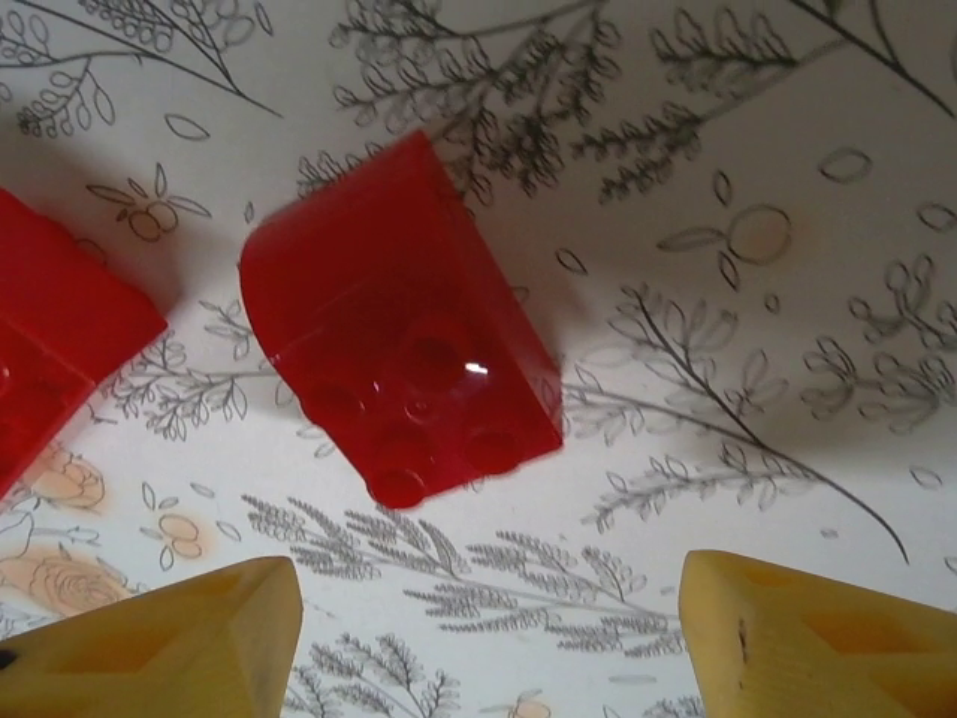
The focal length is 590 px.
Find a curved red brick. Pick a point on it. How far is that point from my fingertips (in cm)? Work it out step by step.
Where the fingertips would meet: at (490, 581), depth ≈ 9.3 cm
Curved red brick: at (401, 322), depth ≈ 7.7 cm
Forward = object depth − fingertip depth = 7.7 − 9.3 = -1.6 cm
Right of the fingertips ≈ -1.2 cm
Down from the fingertips ≈ -4.0 cm
Straight-line distance = √(forward² + right² + down²) = √((-1.6)² + (-1.2)² + (-4.0)²) = 4.5 cm
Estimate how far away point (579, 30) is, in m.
0.075
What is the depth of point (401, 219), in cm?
7.6
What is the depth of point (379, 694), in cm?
15.6
